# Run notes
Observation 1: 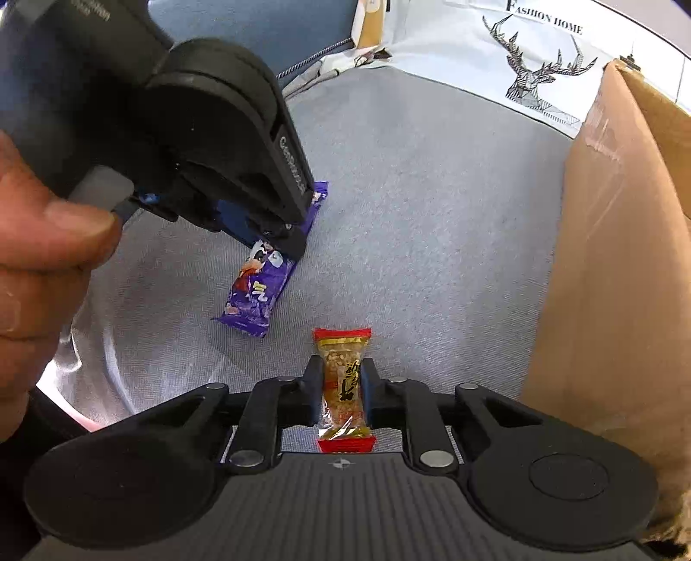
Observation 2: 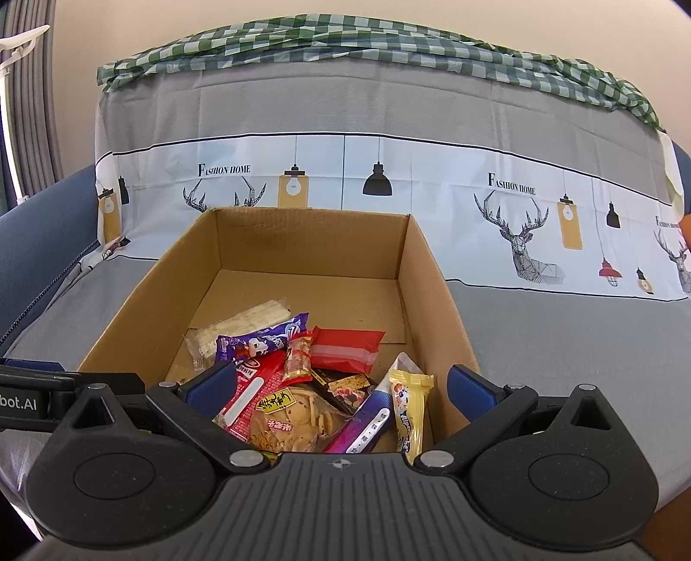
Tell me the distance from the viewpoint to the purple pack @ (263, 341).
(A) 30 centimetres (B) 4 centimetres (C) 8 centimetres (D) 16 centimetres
(A)
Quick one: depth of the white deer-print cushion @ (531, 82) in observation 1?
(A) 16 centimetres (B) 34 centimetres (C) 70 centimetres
(B)
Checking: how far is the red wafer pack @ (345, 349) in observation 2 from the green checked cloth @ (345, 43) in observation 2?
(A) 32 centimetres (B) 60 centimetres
(B)
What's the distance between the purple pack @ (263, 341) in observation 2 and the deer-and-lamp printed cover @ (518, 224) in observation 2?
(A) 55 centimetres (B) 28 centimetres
(A)
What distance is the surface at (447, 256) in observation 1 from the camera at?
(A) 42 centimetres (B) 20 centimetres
(B)
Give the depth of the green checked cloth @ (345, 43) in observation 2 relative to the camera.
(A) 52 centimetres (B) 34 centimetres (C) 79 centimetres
(A)
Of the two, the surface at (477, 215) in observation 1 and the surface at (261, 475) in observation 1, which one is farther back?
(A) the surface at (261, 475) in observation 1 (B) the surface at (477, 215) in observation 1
(B)
